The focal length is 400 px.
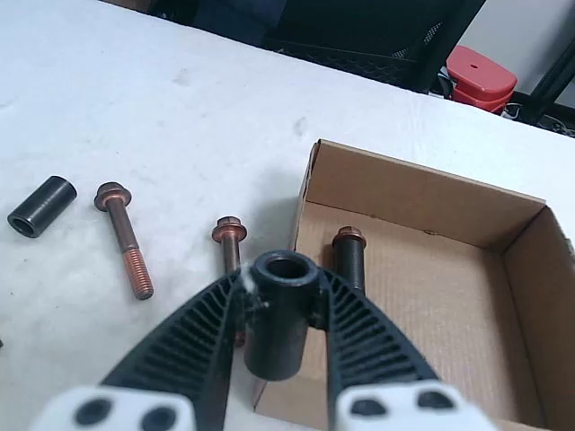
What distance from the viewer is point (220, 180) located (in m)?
0.334

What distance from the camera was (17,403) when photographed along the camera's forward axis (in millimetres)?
196

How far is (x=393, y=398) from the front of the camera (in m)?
0.076

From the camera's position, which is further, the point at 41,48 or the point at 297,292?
the point at 41,48

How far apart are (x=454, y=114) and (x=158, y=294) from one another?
422 millimetres

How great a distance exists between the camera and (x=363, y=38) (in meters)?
0.737

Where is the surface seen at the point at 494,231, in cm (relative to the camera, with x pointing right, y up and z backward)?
(16.6, -1.3, -34.0)

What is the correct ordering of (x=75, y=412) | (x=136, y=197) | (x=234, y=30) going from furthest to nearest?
(x=234, y=30) → (x=136, y=197) → (x=75, y=412)

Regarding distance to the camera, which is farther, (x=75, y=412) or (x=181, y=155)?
(x=181, y=155)

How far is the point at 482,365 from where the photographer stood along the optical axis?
27.8 cm

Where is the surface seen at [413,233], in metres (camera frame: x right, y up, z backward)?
(0.101, -0.016, -0.348)

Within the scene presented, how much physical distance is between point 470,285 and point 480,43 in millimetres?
1984

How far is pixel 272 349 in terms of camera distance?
0.130m

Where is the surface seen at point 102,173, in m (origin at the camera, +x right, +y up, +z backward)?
(-0.146, 0.032, -0.309)

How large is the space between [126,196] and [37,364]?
0.389 feet

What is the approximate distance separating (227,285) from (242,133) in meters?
0.277

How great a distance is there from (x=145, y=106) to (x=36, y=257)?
18.0cm

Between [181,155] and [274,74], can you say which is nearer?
[181,155]

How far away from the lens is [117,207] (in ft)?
0.898

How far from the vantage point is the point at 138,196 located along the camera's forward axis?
30.2 centimetres

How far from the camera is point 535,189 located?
452 mm

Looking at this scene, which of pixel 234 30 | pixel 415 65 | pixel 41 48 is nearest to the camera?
pixel 41 48

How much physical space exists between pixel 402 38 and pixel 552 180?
413 mm
